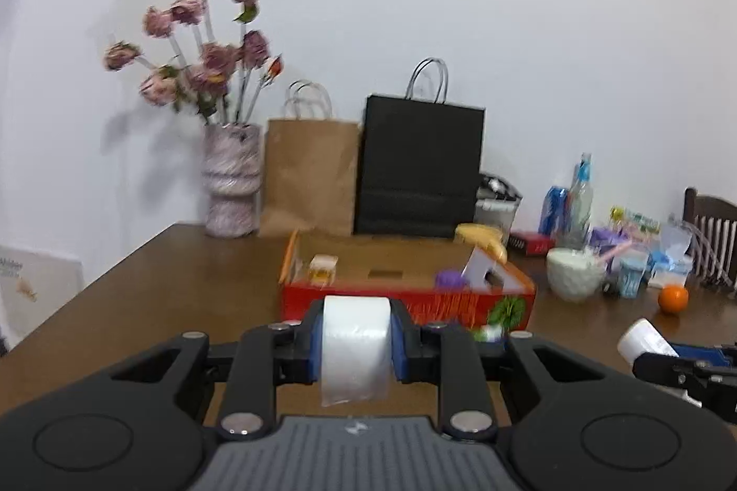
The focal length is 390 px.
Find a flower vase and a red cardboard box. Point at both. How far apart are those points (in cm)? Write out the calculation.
Flower vase: pixel (230, 147), depth ≈ 76.0 cm
Red cardboard box: pixel (399, 268), depth ≈ 68.7 cm
Difference across the image ≈ 40.7 cm
Depth difference = 76.0 - 68.7 = 7.3 cm
Straight-line distance = sqrt(difference across the image^2 + depth difference^2) = sqrt(40.7^2 + 7.3^2) = 41.3 cm
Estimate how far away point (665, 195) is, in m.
0.985
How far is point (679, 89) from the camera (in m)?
0.908
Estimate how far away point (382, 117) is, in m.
0.791
